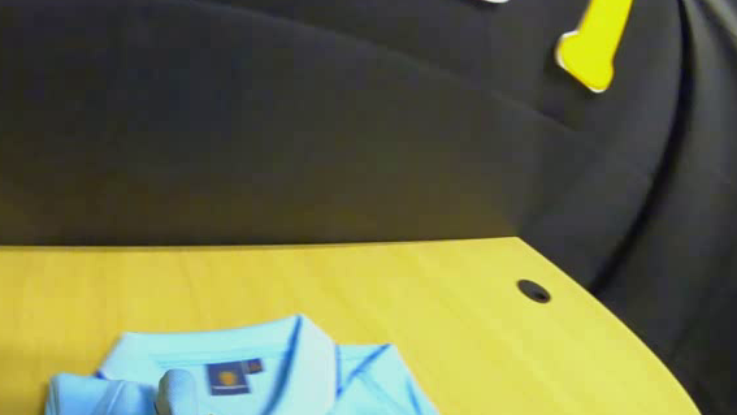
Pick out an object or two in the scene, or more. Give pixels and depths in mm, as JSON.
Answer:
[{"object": "collar", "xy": [304, 389], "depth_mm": 242}]

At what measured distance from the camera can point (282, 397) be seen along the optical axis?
23.0cm

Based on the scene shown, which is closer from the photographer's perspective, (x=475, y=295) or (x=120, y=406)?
(x=120, y=406)

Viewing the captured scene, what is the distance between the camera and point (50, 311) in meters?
0.21

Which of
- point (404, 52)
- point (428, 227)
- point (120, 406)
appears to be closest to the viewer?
point (120, 406)

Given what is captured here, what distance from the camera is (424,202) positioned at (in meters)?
0.45

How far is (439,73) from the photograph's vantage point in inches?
13.29

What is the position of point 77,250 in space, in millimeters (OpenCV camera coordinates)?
(-241, 40, 284)

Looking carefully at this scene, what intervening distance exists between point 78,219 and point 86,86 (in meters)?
0.12

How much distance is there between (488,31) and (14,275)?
0.46 m

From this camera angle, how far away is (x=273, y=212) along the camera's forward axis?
355 mm

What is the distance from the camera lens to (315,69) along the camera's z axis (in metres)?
0.28

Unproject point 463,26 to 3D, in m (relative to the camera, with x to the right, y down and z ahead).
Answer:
(0.096, -0.166, 0.319)

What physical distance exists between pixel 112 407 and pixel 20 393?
0.06m

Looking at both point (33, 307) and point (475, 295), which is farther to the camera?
point (475, 295)

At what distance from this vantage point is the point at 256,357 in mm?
254

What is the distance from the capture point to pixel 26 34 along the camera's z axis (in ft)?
0.52

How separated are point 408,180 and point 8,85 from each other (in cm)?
34.4
